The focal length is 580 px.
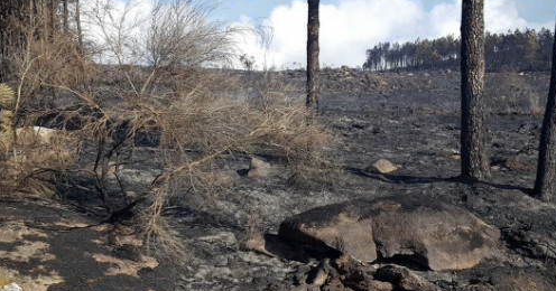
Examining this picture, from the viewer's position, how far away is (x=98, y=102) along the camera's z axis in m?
6.49

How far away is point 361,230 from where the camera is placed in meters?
6.11

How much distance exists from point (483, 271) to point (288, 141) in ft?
8.88

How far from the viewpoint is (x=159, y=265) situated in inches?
212

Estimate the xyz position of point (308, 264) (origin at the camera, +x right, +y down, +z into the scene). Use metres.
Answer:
(0.31, 1.20, 5.88)

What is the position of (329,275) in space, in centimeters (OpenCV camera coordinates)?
(48, 122, 549)

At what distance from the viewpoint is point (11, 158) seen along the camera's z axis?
6592mm

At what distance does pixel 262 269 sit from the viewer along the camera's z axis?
18.9ft

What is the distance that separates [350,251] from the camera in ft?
19.4

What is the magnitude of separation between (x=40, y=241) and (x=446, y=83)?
1154 inches

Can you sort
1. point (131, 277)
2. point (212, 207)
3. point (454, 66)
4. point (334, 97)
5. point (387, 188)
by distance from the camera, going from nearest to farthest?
point (131, 277), point (212, 207), point (387, 188), point (334, 97), point (454, 66)

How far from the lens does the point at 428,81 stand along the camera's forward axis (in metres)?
32.9

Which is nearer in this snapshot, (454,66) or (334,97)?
(334,97)

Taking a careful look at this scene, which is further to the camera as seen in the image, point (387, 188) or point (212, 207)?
point (387, 188)

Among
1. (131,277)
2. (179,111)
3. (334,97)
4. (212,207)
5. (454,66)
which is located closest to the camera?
(131,277)

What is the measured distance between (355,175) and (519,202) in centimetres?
251

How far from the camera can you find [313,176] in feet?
28.0

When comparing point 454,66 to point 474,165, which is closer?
point 474,165

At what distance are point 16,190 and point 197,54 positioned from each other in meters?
2.63

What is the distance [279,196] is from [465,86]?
3.45 metres

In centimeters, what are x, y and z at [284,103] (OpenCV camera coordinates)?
(8, -53, 736)

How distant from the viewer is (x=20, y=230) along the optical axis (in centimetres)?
542

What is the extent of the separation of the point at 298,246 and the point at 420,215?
1.36m
